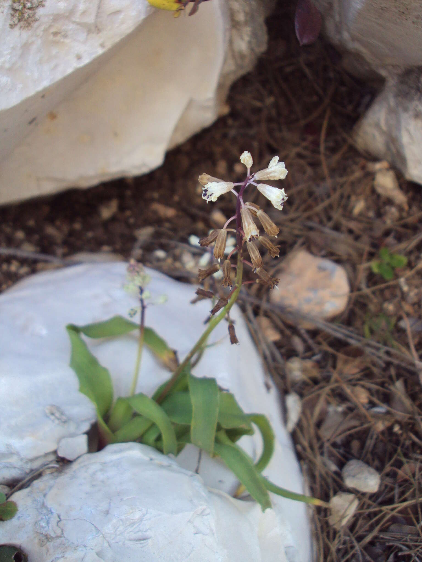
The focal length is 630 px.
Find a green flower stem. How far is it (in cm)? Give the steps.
Location: (205, 334)
Opposite edges: (158, 403), (239, 251)
Size in the image = sqrt((239 - 158)^2 + (403 - 251)^2) = 172 px
True size: about 6.5 cm
Distance from the camera = focal length * true size / size in the image = 630 * 6.5 / 172 = 23.8 cm
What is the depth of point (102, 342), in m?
0.295
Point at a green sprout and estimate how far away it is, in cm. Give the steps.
Location: (388, 263)
Opposite edges: (372, 270), (405, 256)
Size in the image = sqrt((405 - 372)^2 + (270 - 256)^2) = 36 px
True size: about 2.0 cm
Distance from the camera = focal length * true size / size in the image = 630 * 2.0 / 36 = 35.0 cm
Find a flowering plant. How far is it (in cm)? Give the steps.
Location: (182, 388)
Opposite edges: (168, 452), (244, 154)
Size in the image = sqrt((244 - 168)^2 + (452 - 154)^2) = 308 px
True size: about 12.5 cm
Distance from the camera = focal length * true size / size in the image = 630 * 12.5 / 308 = 25.6 cm
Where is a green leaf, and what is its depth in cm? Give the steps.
Location: (125, 329)
Opposite edges: (74, 326), (175, 356)
Size in the image = sqrt((175 - 74)^2 + (356 - 326)^2) = 105 px
True size: about 4.8 cm
Distance from the camera = focal length * true size / size in the image = 630 * 4.8 / 105 = 28.8 cm
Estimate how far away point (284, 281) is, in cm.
35.1
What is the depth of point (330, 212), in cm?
36.7
